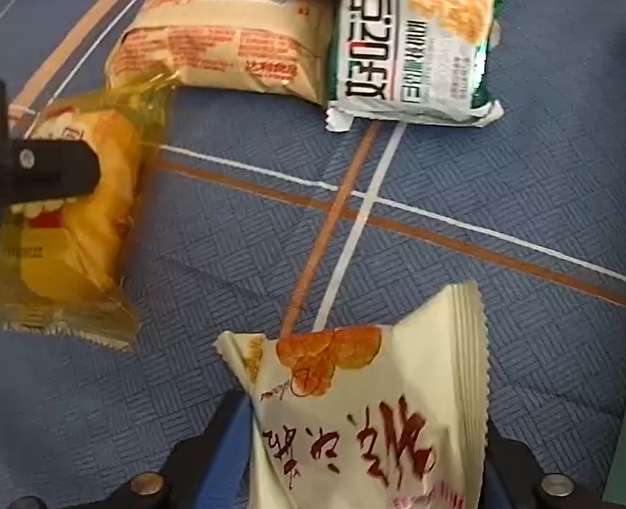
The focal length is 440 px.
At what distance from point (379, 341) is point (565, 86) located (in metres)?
0.134

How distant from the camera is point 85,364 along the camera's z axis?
0.485 ft

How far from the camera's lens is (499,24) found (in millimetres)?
166

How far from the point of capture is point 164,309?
0.488 ft

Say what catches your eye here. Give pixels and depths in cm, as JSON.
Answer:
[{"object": "cream foil packet", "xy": [366, 409], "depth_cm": 9.5}, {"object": "green-and-white pillow pack", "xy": [415, 31], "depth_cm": 12.7}]

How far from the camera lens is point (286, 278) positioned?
143 mm

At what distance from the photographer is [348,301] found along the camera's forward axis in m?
0.136

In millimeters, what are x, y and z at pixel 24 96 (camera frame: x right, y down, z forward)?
(-190, -106, 228)

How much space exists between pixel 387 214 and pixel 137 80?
0.115 meters

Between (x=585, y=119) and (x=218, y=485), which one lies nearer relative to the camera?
(x=218, y=485)

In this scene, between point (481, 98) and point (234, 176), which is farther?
point (234, 176)

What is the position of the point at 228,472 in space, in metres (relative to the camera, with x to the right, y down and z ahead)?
(-0.019, 0.048, 0.087)

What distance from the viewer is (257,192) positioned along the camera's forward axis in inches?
6.22

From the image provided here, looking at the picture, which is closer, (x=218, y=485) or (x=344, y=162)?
(x=218, y=485)

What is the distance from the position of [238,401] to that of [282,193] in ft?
0.255

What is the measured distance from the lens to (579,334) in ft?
0.379

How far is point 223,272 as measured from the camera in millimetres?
149

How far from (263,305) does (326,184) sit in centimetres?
4.8
